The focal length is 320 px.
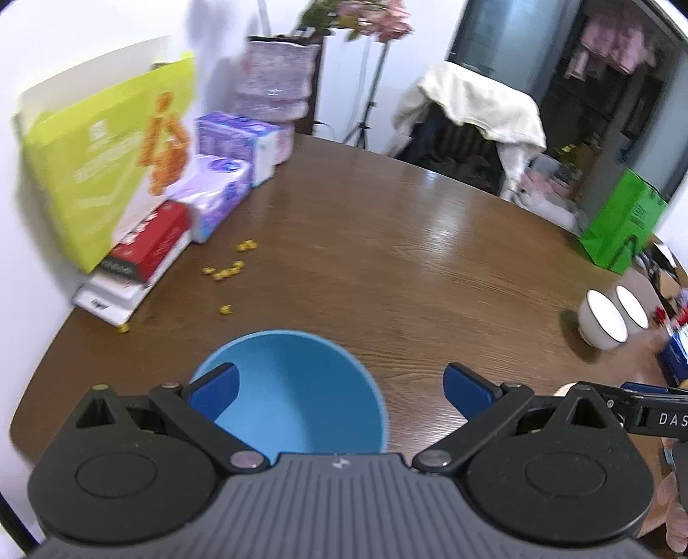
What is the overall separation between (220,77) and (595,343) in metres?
0.813

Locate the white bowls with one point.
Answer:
(602, 320)

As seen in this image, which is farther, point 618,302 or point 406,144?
point 406,144

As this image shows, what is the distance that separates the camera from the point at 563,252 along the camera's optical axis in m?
0.650

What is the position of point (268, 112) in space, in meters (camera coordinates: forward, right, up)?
(0.474, -0.126, 0.296)

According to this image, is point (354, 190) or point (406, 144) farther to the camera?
point (406, 144)

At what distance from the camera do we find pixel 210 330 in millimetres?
322

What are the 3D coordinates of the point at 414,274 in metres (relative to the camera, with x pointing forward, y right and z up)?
(0.455, 0.102, 0.018)

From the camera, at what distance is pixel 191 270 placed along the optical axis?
0.369 m

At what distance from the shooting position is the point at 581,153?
2.935m

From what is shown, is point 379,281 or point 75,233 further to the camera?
point 379,281

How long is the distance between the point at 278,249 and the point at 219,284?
99 millimetres

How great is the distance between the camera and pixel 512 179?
1.337 meters

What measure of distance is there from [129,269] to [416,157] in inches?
50.99

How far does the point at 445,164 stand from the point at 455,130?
17.9 cm

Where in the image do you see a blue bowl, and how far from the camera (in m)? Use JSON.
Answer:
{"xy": [296, 386], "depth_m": 0.276}

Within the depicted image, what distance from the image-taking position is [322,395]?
0.269 m

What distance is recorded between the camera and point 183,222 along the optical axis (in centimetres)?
35.7

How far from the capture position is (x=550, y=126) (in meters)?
2.958
